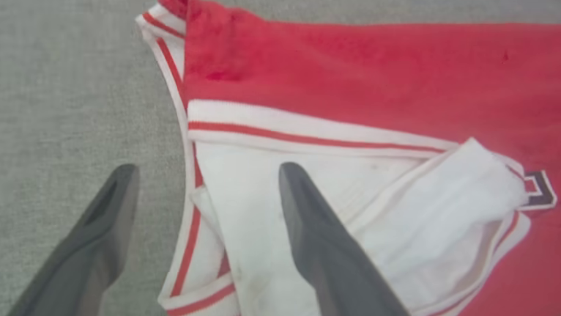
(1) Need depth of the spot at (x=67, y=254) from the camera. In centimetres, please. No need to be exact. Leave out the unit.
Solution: 7
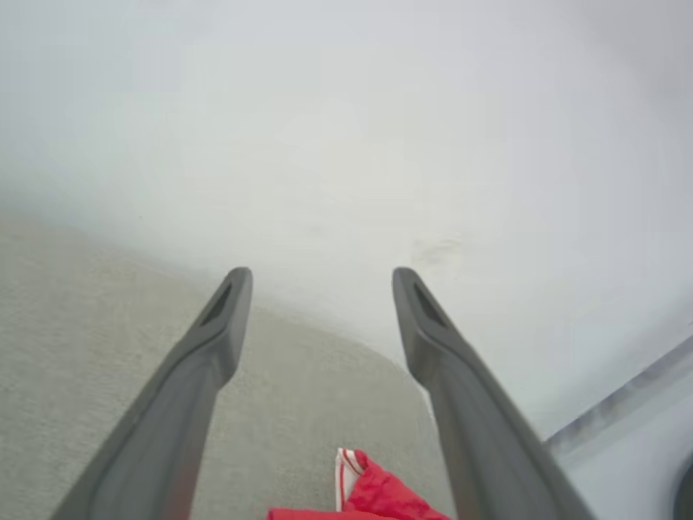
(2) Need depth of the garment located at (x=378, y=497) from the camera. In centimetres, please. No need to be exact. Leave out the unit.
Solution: 30
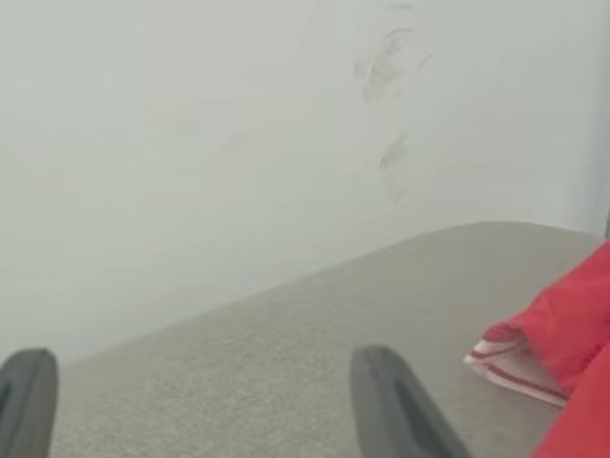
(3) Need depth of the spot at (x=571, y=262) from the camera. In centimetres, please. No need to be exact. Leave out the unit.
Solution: 57
